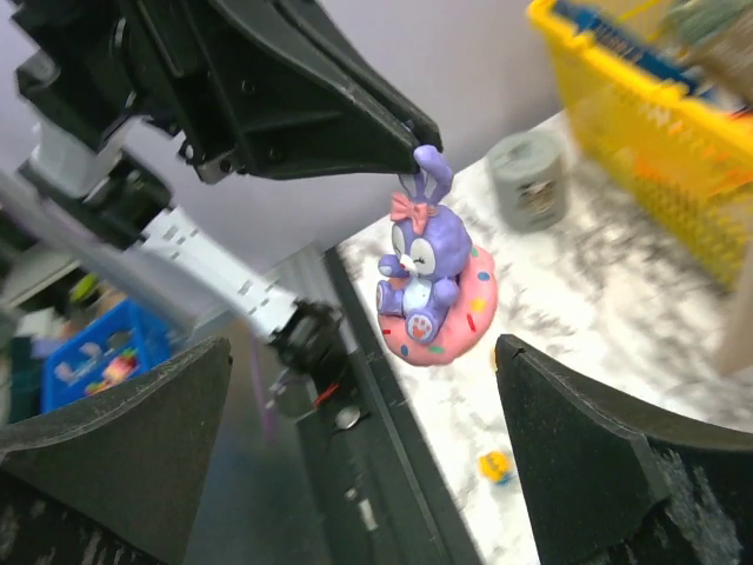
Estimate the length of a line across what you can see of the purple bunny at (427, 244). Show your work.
Physical size ≈ 7.2 cm
Opposite edges: (408, 334), (445, 161)
Size in the image = √((445 - 408)² + (334 - 161)²) = 177 px
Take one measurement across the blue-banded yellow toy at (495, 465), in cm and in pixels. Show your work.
Physical size ≈ 3.0 cm
Opposite edges: (495, 452), (495, 482)
Size in the image = 482 - 452 = 30 px
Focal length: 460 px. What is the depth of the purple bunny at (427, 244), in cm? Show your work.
Depth = focal length · physical size / size in the image = 460 · 7.2 / 177 = 18.7 cm
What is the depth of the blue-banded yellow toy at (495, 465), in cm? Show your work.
Depth = focal length · physical size / size in the image = 460 · 3.0 / 30 = 46.0 cm
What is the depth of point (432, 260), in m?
0.183
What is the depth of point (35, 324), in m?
2.116
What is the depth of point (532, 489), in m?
0.113
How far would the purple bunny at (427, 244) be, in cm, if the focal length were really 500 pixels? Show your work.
Depth = focal length · physical size / size in the image = 500 · 7.2 / 177 = 20.3 cm
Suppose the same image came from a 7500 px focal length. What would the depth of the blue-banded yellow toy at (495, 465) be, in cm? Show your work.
Depth = focal length · physical size / size in the image = 7500 · 3.0 / 30 = 750.0 cm
